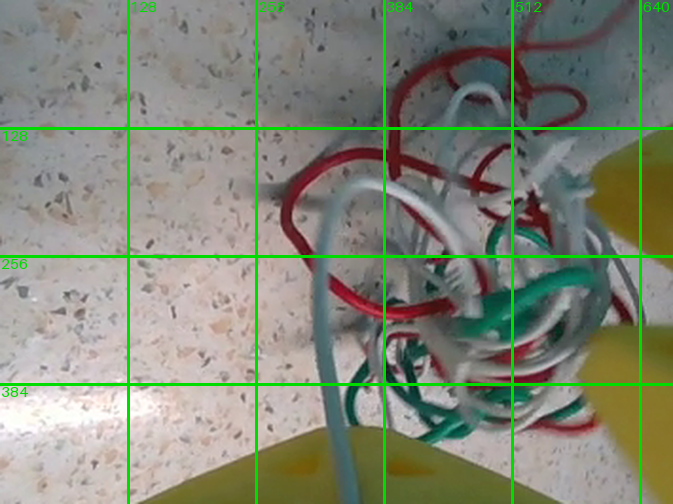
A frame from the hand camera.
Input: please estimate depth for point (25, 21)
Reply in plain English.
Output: Point (25, 21) lies at roughly 12.9 centimetres from the camera.
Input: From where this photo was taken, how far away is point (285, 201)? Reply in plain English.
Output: Point (285, 201) appears at a camera distance of 17.8 centimetres.
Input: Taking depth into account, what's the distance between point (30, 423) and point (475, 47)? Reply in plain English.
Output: The segment joining point (30, 423) and point (475, 47) has a length of 14.9 centimetres.
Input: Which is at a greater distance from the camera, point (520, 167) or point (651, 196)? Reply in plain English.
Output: From the camera's viewpoint, the farther of point (520, 167) and point (651, 196) is point (520, 167).
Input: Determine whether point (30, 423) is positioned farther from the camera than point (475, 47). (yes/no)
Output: no
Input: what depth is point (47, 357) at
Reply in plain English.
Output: Along the camera's viewing axis, point (47, 357) is 14.9 centimetres out.
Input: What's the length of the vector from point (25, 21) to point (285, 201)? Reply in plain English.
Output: distance from point (25, 21) to point (285, 201) is roughly 7.1 centimetres
